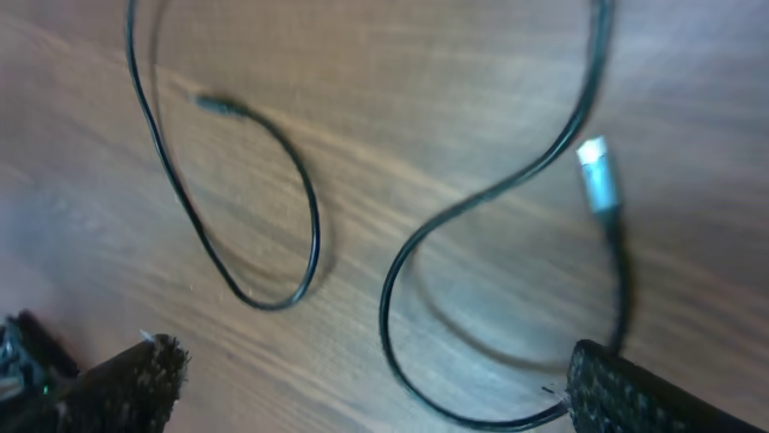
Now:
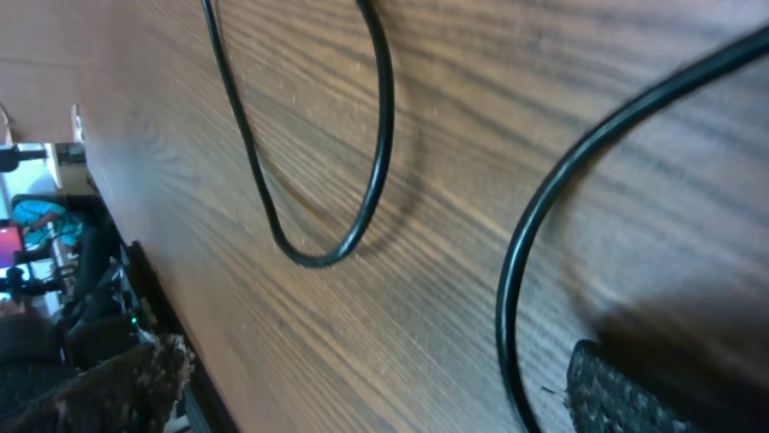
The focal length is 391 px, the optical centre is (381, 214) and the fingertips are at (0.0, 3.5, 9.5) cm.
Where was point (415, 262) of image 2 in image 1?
[336, 299]
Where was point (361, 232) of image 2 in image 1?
[307, 283]
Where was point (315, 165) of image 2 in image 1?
[258, 242]
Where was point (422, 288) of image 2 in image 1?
[343, 313]
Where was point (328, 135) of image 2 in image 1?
[269, 223]
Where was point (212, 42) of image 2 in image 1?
[155, 146]
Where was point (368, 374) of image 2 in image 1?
[308, 375]
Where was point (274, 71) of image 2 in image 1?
[220, 178]
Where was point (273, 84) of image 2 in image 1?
[219, 186]
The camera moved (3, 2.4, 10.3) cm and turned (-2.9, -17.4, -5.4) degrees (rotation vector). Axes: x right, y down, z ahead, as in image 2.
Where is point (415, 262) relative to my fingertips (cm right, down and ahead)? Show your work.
Match in image 1: (336, 299)
Lens distortion: small
With the camera's turn undone = (336, 299) rotated by (2.9, 17.4, 5.4) degrees = (449, 280)
Parallax in x = 449 - 415 = 34 px
Pixels from centre = 449 - 381 = 68 px
Depth = (focal length * move right - pixels from centre * move ahead) / parallax = (391 * 3 - 68 * 10.3) / 34 = (1173 - 700.4) / 34 = 472.6 / 34 = 13.9 cm
Right of the camera = (x - centre x) * depth / focal length = (415 - 381) * 13.9 / 391 = 1.2 cm
Down from the camera = (y - centre y) * depth / focal length = (262 - 214) * 13.9 / 391 = 1.7 cm
Offset = (right, down, depth) - fingertips = (1.2, 1.7, 13.9) - (0.0, 3.5, 9.5) = (1.2, -1.8, 4.4) cm
Is that point where the fingertips would close? no
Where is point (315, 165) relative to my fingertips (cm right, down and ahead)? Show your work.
Match in image 1: (258, 242)
Lens distortion: small
With the camera's turn undone = (258, 242) rotated by (2.9, 17.4, 5.4) degrees = (379, 216)
Parallax in x = 379 - 315 = 64 px
Pixels from centre = 379 - 381 = -2 px
Depth = (focal length * move right - pixels from centre * move ahead) / parallax = (391 * 3 - (-2) * 10.3) / 64 = (1173 - (-20.6)) / 64 = 1193.6 / 64 = 18.6 cm
Right of the camera = (x - centre x) * depth / focal length = (315 - 381) * 18.6 / 391 = -3.1 cm
Down from the camera = (y - centre y) * depth / focal length = (165 - 214) * 18.6 / 391 = -2.3 cm
Offset = (right, down, depth) - fingertips = (-3.1, -2.3, 18.6) - (0.0, 3.5, 9.5) = (-3.1, -5.8, 9.1) cm
Is that point where the fingertips would close? no
